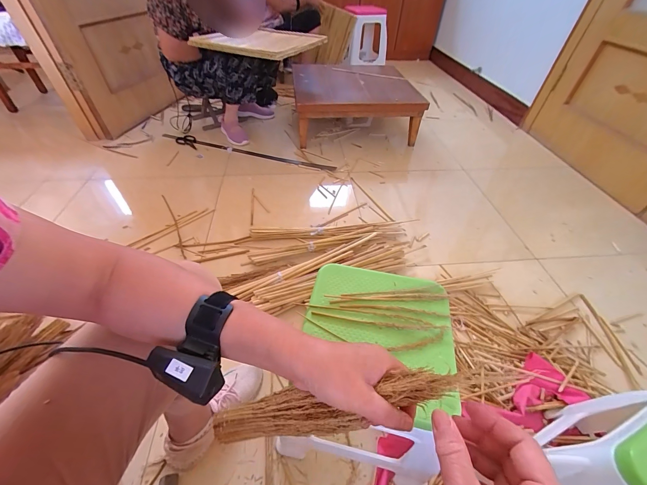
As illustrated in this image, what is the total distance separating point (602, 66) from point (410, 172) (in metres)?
0.934

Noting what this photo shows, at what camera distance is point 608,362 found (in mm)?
734

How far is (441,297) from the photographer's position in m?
0.479

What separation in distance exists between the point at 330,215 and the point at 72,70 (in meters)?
1.384

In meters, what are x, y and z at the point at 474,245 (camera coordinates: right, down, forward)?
(0.553, 0.011, 1.012)

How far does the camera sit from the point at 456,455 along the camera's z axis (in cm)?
17.9

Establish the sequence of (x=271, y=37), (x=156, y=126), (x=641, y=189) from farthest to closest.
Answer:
(x=156, y=126)
(x=271, y=37)
(x=641, y=189)

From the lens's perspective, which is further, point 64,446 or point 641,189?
point 641,189

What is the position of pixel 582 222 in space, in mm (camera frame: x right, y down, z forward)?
(1051, -83, 1123)

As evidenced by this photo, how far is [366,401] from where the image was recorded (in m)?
0.233

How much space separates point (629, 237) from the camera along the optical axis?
1055mm

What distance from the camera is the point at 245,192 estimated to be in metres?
1.226

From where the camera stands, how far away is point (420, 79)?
2231 mm

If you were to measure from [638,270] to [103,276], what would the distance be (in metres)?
1.467

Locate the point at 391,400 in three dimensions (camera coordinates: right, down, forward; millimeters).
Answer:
(60, 139, 244)

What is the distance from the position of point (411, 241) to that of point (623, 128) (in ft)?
3.540

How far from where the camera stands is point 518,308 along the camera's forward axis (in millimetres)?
833

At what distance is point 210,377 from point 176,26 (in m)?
1.493

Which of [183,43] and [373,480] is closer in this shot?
[373,480]

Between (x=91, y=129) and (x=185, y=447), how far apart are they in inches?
65.18

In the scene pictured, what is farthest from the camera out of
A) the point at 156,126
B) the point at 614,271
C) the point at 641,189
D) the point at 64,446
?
the point at 156,126

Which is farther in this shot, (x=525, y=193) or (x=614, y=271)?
(x=525, y=193)

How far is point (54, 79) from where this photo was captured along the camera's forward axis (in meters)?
1.274
